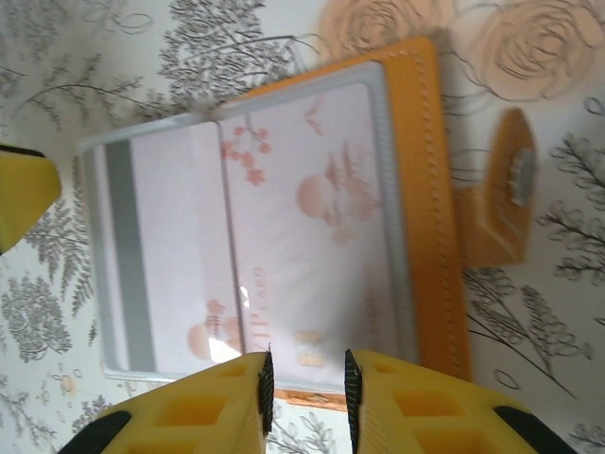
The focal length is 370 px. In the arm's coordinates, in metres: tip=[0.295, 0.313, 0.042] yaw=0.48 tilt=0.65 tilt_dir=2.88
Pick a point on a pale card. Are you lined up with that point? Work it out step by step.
Pale card: at (312, 218)
Going straight down, the gripper lands at: (341, 344)
Gap right in the image ~ -0.007 m
Gap up in the image ~ 0.038 m
Image right, in the arm's axes = (cos(yaw), sin(yaw)) = (cos(0.48), sin(0.48)) = (0.887, 0.462)
Image up, in the arm's axes = (-sin(yaw), cos(yaw)) = (-0.462, 0.887)
Move = gap right * image right + gap up * image up = -0.007 * (0.887, 0.462) + 0.038 * (-0.462, 0.887) = (-0.024, 0.030) m
Target = tip + move = (0.295, 0.313) + (-0.024, 0.030) = (0.271, 0.343) m
Distance to move = sqrt((-0.024)**2 + 0.030**2) = 0.038 m
Lined up (within 0.02 m)? 0.038 >= 0.02, so no
